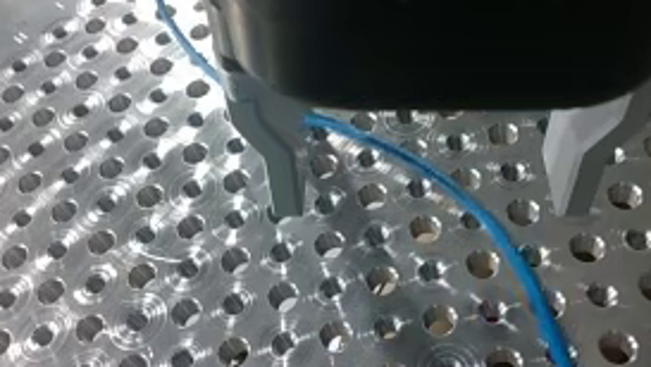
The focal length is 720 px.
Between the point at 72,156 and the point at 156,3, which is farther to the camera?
the point at 156,3

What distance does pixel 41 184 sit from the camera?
9.85 inches

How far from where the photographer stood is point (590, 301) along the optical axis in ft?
0.609

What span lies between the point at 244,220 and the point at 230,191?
1.2 cm

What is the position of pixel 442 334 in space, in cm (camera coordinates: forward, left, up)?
(19.1, -3.1, -4.0)

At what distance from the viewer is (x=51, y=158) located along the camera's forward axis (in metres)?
0.256

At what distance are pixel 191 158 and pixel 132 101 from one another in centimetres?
3.7

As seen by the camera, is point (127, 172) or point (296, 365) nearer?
point (296, 365)

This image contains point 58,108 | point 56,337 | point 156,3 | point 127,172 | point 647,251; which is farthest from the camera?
point 156,3

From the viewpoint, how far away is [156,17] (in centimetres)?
28.5

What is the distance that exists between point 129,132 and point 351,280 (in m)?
0.101

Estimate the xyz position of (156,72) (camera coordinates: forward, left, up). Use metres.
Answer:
(0.269, 0.062, 0.041)

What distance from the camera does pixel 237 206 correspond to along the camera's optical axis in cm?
22.8

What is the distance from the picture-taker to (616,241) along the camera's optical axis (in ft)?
0.631

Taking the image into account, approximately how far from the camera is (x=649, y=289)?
19.0cm

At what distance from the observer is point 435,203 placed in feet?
0.695

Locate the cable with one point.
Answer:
[480,213]

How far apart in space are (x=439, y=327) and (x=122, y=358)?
89 millimetres
